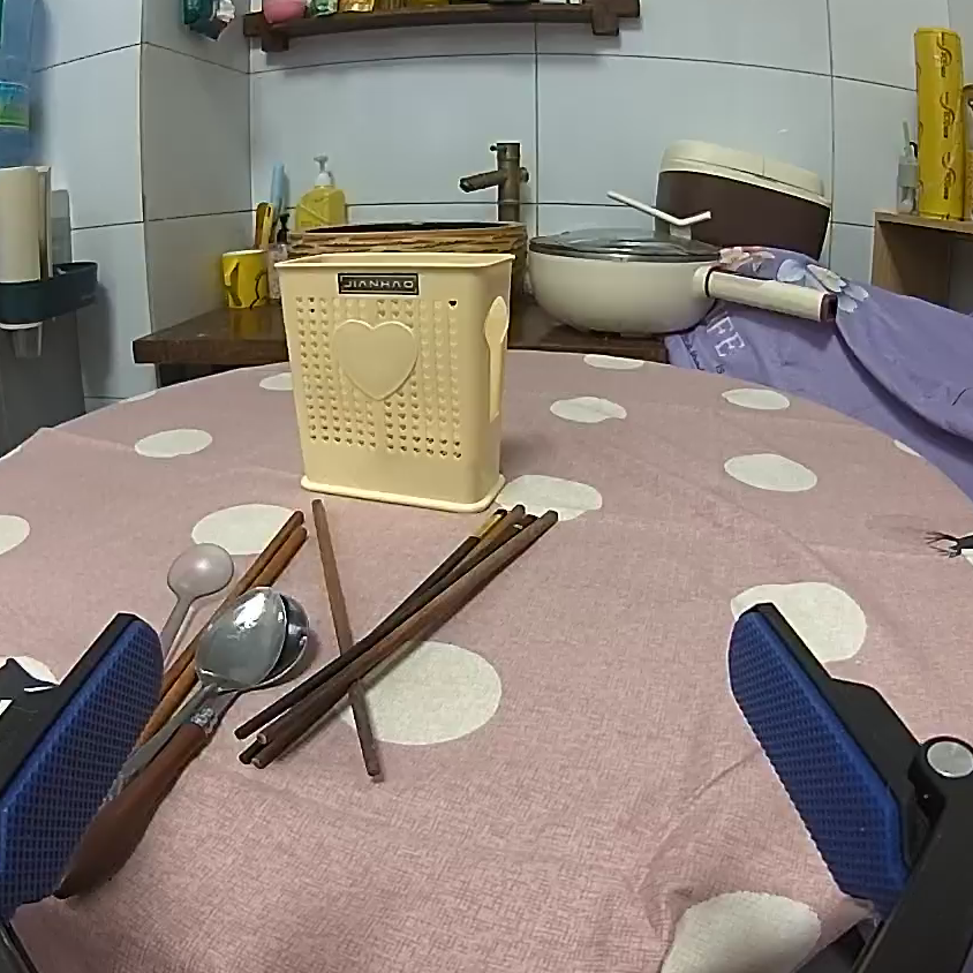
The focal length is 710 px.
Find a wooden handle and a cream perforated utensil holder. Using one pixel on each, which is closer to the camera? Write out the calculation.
Wooden handle: pixel (112, 835), depth ≈ 18.5 cm
Cream perforated utensil holder: pixel (393, 340), depth ≈ 42.3 cm
Depths: 18.5 < 42.3
Closer to the camera: wooden handle
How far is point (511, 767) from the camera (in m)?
0.23
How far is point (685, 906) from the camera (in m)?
0.16
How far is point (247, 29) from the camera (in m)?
1.26
